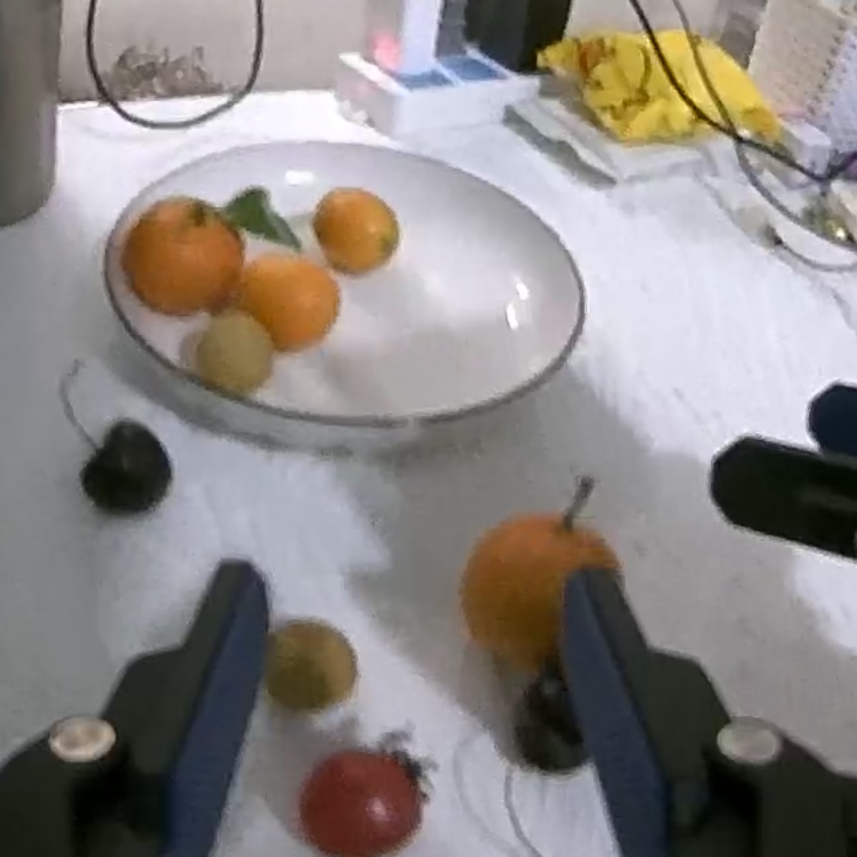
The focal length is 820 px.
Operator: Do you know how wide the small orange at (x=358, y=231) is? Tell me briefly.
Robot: 3 centimetres wide.
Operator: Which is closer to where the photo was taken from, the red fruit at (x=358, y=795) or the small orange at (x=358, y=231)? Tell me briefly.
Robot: The red fruit sits closer.
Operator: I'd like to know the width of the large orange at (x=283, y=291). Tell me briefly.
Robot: Around 3 centimetres across.
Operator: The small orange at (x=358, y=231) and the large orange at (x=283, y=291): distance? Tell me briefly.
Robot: Close to 5 centimetres.
